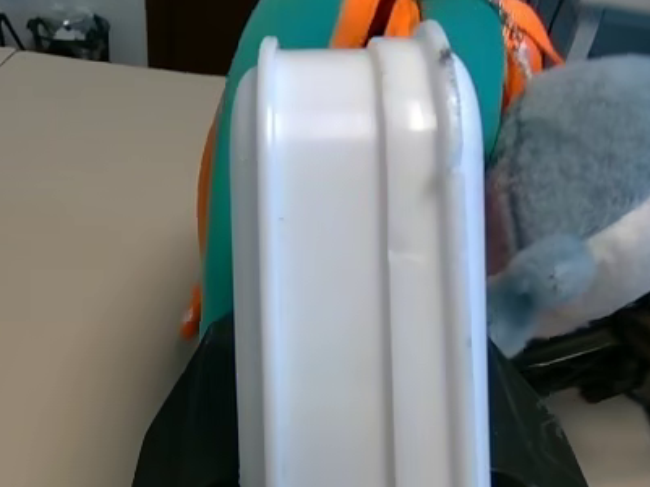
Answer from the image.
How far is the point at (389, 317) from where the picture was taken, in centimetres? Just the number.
6.8
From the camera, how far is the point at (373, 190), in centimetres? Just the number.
6.9
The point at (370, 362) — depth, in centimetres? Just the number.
6.7
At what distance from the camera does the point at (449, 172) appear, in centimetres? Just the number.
7.0
